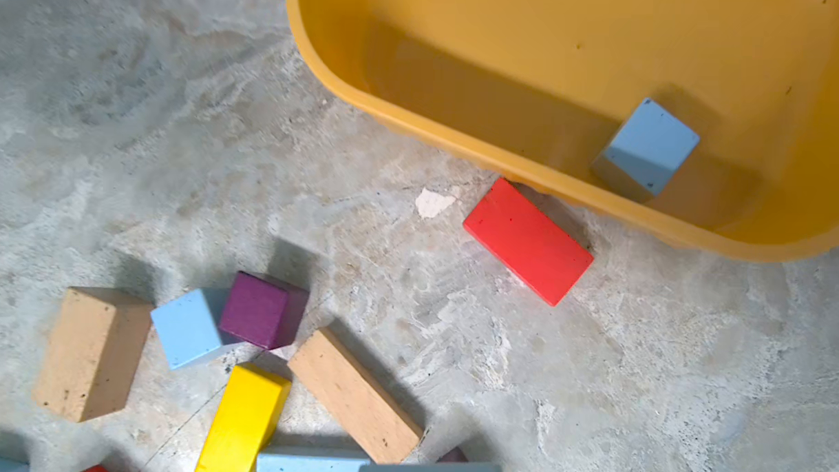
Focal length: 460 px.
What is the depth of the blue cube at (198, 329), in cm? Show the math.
Physical size ~ 3.2 cm
Edge pixels: (185, 294), (210, 359)
Size in the image = sqrt((210 - 185)**2 + (359 - 294)**2) = 70 px
Depth = focal length * physical size / size in the image = 460 * 3.2 / 70 = 21.0 cm
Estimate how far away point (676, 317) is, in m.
0.233
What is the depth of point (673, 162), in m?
0.206
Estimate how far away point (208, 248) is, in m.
0.257
